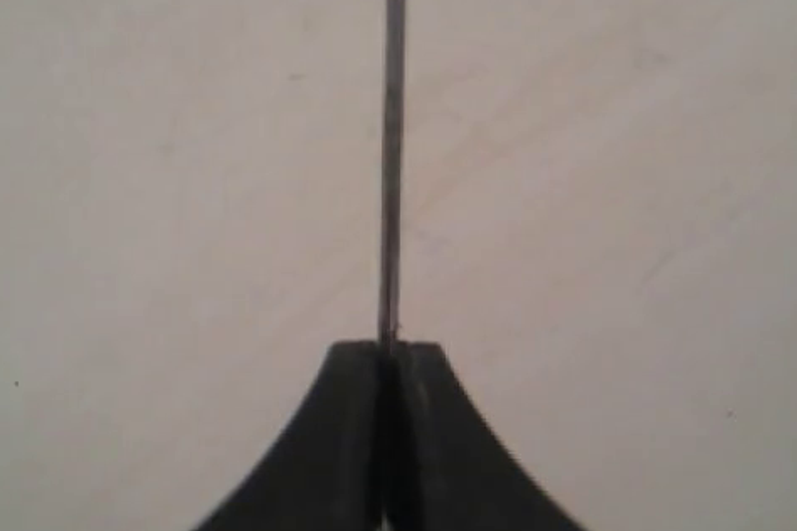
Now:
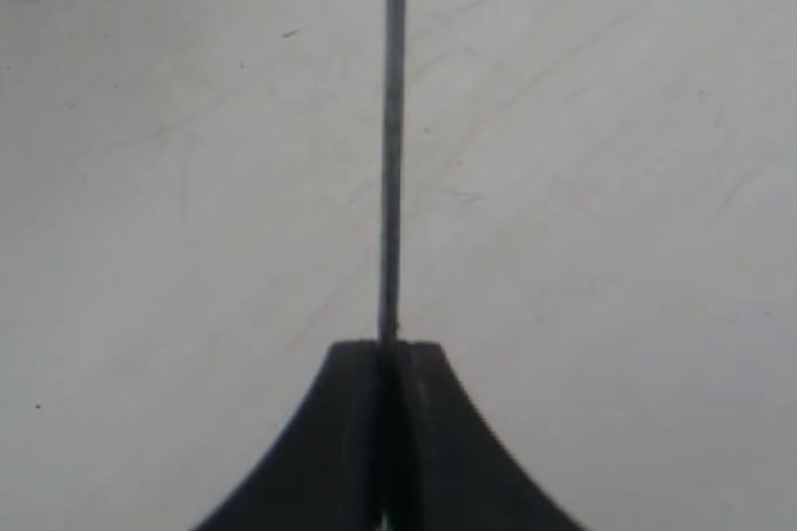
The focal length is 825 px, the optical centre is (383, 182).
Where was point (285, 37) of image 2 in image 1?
[290, 80]
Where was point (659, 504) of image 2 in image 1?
hidden
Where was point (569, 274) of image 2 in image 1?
[518, 315]
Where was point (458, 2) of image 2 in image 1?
[448, 70]
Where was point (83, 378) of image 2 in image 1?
[64, 363]
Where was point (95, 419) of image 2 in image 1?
[71, 401]
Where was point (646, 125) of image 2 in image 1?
[598, 195]
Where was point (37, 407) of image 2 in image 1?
[17, 385]
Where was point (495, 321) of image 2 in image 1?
[449, 349]
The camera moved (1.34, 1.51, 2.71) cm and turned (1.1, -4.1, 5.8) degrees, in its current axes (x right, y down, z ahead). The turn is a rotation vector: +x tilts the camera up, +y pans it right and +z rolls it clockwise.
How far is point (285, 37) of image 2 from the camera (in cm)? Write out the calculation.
In image 1: (290, 80)
Lens distortion: small
Corrected for the turn = (290, 80) rotated by (-1.1, 4.1, -5.8) degrees = (341, 103)
Parallax in y = 103 - 37 = 66 px
Pixels from centre = 103 - 182 = -79 px
Depth = (focal length * move down - pixels from centre * move ahead) / parallax = (825 * 1.51 - (-79) * 2.71) / 66 = (1245.75 - (-214.09)) / 66 = 1459.84 / 66 = 22.1 cm
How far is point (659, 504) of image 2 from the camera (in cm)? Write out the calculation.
In image 1: hidden, so can't triangulate
Depth: about 22.1 cm
